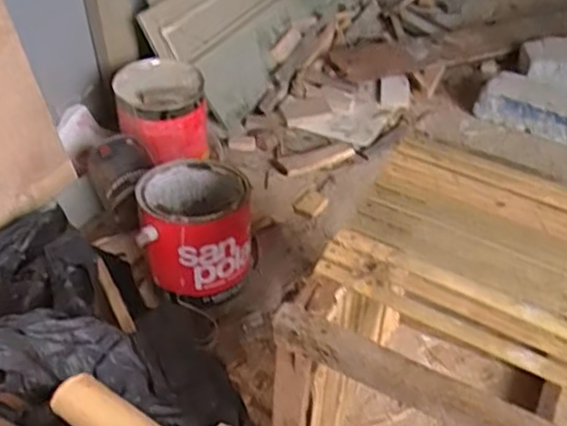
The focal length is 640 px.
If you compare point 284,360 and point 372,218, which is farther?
point 372,218

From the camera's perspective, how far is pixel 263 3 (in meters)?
1.434

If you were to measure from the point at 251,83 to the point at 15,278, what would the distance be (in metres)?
0.631

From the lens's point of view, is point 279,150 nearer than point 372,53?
Yes

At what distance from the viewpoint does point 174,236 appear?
83.8cm

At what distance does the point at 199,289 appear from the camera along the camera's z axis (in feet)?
2.894

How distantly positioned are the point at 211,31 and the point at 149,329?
2.287 ft

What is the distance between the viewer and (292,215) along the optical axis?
3.552ft

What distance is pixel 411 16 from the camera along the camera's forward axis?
157.4 centimetres

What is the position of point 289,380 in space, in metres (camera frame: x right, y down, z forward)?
(0.006, 0.148, 0.567)

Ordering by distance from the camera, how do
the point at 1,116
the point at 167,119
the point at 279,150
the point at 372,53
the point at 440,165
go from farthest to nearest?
the point at 372,53 > the point at 279,150 > the point at 167,119 > the point at 1,116 > the point at 440,165

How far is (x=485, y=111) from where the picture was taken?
1299mm

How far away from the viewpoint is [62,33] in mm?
1300

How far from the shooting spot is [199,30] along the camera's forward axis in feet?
4.174

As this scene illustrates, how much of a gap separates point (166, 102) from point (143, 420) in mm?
639

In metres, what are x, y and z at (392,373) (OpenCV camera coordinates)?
(0.084, 0.124, 0.493)

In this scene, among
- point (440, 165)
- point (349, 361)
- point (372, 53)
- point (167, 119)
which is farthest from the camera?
point (372, 53)

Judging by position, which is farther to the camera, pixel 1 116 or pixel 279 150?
pixel 279 150

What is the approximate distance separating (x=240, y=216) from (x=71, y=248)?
0.851 ft

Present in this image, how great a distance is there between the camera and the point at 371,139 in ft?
4.215

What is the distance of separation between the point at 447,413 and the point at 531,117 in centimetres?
92.7

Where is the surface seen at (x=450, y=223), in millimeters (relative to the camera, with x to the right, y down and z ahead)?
(158, 10, 604)

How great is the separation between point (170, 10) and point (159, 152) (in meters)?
0.304
